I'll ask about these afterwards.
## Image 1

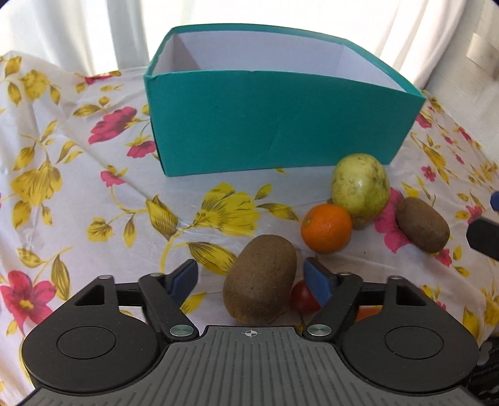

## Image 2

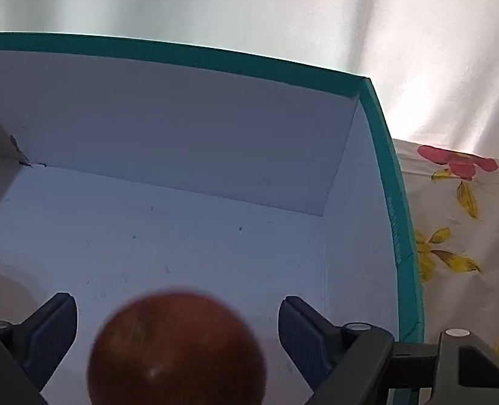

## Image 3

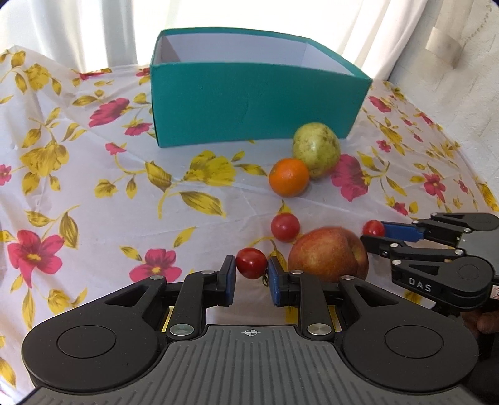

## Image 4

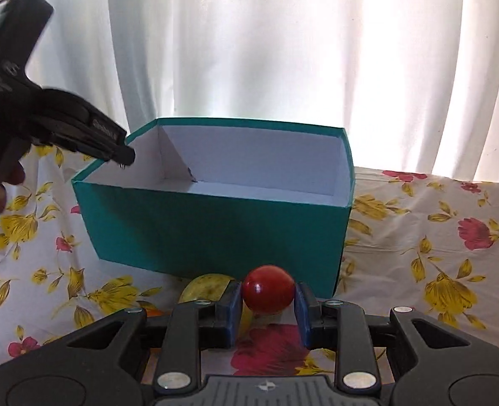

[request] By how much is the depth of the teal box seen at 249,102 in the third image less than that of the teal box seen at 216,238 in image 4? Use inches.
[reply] 1.5 inches
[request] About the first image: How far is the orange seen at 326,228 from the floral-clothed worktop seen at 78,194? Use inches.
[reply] 9.3 inches
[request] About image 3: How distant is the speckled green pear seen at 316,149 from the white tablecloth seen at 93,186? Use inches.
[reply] 9.7 inches
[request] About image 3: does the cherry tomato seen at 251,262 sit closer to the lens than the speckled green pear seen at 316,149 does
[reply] yep
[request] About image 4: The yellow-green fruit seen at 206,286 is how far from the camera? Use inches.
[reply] 9.6 inches
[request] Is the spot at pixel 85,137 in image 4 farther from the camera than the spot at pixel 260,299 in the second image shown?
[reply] nope
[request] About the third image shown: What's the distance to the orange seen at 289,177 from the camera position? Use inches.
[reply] 8.8 inches
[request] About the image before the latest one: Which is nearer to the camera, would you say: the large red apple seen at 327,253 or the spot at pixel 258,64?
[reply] the large red apple seen at 327,253
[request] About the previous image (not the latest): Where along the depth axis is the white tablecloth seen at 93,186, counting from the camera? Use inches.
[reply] 8.5 inches
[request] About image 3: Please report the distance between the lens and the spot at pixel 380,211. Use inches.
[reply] 10.1 inches
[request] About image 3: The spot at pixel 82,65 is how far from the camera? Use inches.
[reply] 14.4 inches
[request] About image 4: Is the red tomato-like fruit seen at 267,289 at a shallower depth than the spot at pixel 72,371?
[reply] nope
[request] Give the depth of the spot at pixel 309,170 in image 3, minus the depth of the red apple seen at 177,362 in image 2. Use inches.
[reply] 5.2 inches
